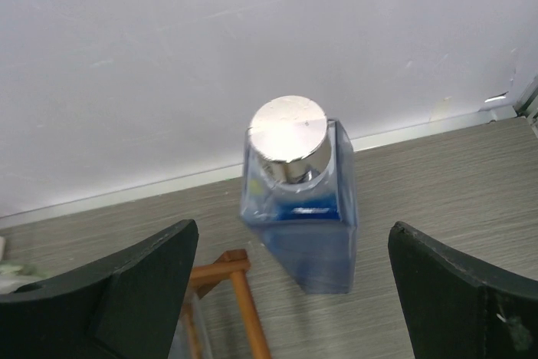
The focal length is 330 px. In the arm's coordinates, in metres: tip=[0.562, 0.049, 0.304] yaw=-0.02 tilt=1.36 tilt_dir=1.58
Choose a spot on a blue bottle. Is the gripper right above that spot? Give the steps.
Blue bottle: at (313, 254)
Going straight down, the gripper lands at: (327, 312)
Gap right in the image ≈ 0.004 m
Gap up in the image ≈ 0.010 m
Image right, in the arm's axes = (cos(yaw), sin(yaw)) = (cos(-0.02), sin(-0.02)) = (1.000, -0.020)
Image up, in the arm's axes = (-sin(yaw), cos(yaw)) = (0.020, 1.000)
Move = gap right · image right + gap up · image up = 0.004 · (1.000, -0.020) + 0.010 · (0.020, 1.000) = (0.004, 0.010) m
Goal = tip + move = (0.562, 0.049) + (0.004, 0.010) = (0.566, 0.059) m
Length of the move = √(0.004² + 0.010²) = 0.011 m
Lined up (within 0.02 m)? 0.011 < 0.02, so yes
